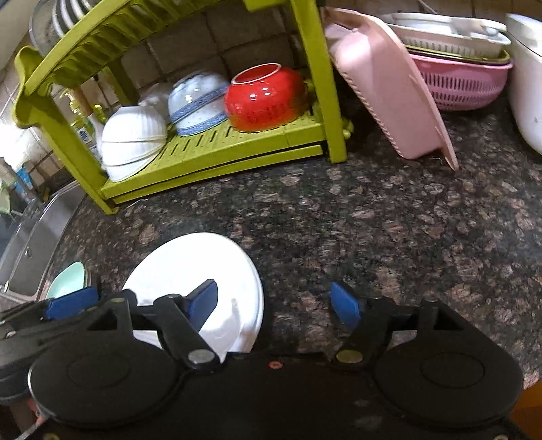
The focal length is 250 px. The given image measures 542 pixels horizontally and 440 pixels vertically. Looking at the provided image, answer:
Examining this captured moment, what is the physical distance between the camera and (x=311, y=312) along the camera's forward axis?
0.21 m

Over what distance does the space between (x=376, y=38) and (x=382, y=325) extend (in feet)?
0.77

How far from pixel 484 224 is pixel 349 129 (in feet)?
0.65

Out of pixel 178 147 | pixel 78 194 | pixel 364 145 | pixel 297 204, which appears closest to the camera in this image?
pixel 297 204

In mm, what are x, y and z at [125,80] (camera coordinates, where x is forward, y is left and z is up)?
(444, 355, 334)

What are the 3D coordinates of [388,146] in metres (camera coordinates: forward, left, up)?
(0.318, -0.155, 0.106)

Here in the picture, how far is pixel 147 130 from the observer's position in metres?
0.35

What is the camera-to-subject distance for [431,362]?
1.86 inches

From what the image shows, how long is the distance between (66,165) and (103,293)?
233mm

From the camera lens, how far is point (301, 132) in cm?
29.7

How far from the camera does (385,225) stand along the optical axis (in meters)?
0.24

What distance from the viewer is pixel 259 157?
1.096 feet

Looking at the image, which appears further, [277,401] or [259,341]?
[259,341]

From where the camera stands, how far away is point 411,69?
0.16m

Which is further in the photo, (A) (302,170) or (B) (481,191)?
(A) (302,170)

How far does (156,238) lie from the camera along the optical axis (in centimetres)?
33.3

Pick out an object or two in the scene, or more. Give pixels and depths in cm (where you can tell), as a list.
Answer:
- red bowl [264,97]: 29.2 cm
- mint square dish [67,279]: 30.0 cm
- white appliance [528,78]
- steel sink [26,246]
- pink basket [382,88]: 21.2 cm
- pink colander [460,84]: 24.4 cm

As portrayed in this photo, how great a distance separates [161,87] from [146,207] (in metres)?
0.27
